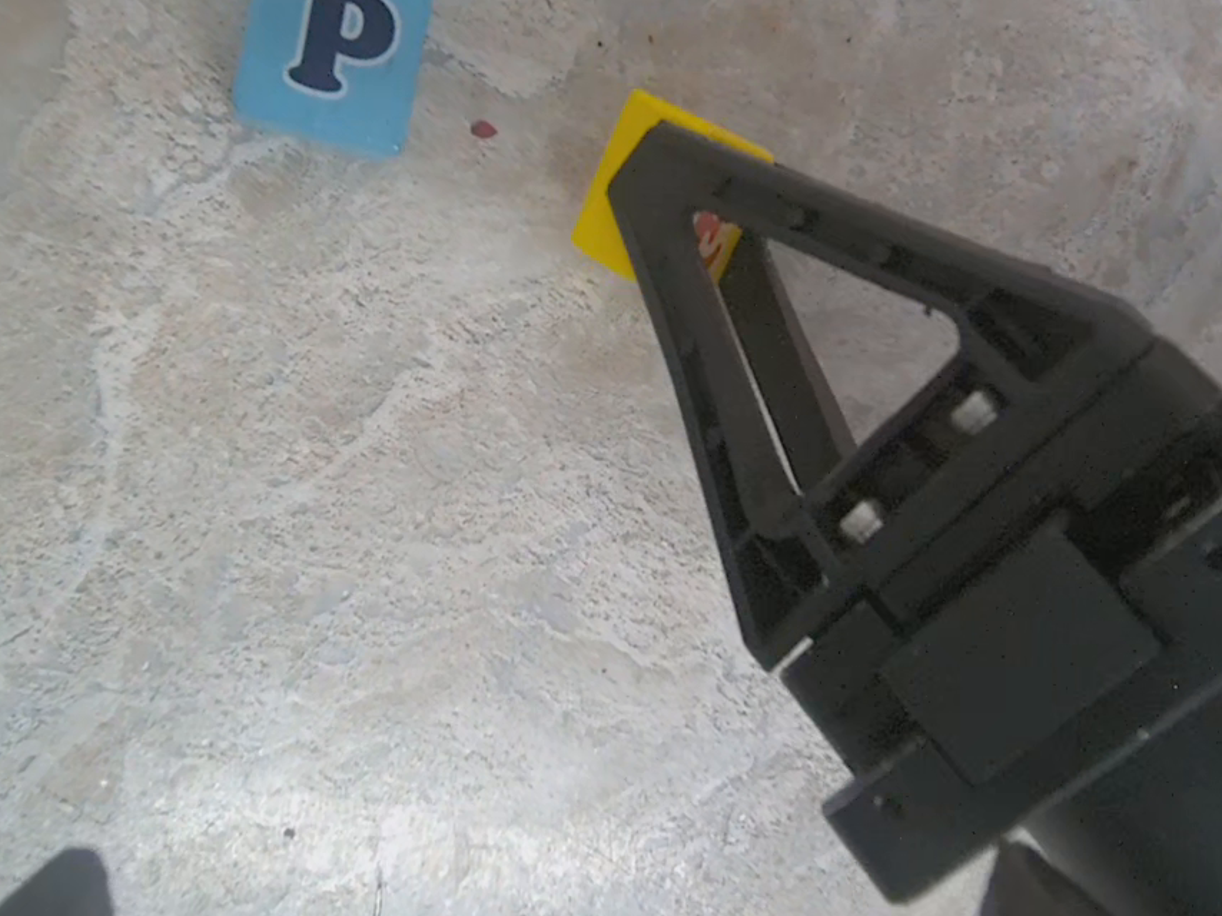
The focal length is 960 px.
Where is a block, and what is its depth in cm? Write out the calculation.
Location: (341, 12)
Edges: (247, 26), (421, 60)
Apparent size = sqrt((421 - 247)^2 + (60 - 26)^2) = 177 px
Physical size ≈ 2.8 cm
Distance from the camera = focal length * physical size / apparent size = 960 * 2.8 / 177 = 15.2 cm
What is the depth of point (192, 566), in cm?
17.7
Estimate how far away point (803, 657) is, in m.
0.126
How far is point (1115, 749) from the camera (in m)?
0.109
